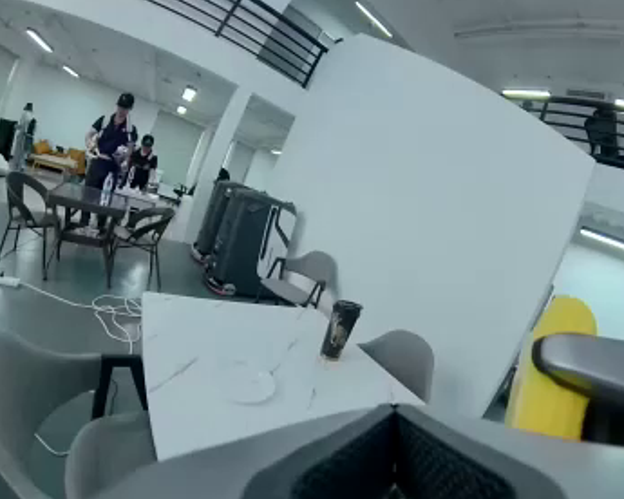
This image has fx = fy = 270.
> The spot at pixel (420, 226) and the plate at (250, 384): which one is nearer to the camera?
plate at (250, 384)
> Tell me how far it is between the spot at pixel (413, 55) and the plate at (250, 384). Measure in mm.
3109
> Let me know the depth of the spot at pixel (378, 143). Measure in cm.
243.1
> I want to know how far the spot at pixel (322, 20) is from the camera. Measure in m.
5.288
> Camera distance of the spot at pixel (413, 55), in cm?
236.8
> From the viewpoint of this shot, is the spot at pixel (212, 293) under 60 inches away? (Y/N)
N.
